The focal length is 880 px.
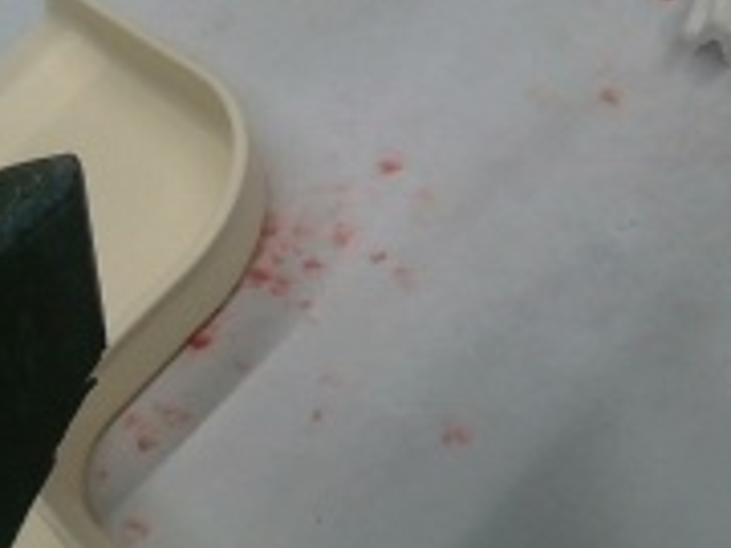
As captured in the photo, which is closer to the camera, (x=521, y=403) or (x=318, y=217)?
(x=521, y=403)

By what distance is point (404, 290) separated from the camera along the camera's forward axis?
6.45 inches

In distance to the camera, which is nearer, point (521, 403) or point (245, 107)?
point (521, 403)

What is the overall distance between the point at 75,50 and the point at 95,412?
0.097m

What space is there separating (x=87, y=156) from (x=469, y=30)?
0.295ft

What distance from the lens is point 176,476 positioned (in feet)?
0.515

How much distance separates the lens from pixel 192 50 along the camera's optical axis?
210mm

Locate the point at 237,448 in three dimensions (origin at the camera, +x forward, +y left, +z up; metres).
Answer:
(0.157, 0.023, -0.031)

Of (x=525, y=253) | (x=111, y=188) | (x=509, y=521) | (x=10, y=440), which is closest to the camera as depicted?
(x=10, y=440)

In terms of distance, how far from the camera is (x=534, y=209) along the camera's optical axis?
0.543 ft

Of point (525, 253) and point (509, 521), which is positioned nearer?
point (509, 521)

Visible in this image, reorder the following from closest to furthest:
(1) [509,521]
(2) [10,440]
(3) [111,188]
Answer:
(2) [10,440]
(1) [509,521]
(3) [111,188]

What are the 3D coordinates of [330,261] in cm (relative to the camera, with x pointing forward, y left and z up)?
(17.1, 0.7, 0.2)

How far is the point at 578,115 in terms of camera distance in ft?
0.569

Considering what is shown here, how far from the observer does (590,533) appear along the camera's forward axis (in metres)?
0.135

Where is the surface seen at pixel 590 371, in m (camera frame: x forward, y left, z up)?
(0.148, -0.038, -0.016)

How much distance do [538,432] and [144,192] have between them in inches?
3.91

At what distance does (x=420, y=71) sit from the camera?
0.189 m

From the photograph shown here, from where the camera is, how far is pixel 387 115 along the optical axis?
185mm

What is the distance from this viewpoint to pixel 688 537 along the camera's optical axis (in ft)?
0.431

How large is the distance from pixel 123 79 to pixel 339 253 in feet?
0.234

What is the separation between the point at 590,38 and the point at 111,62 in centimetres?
10.8

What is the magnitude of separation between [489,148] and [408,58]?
32mm
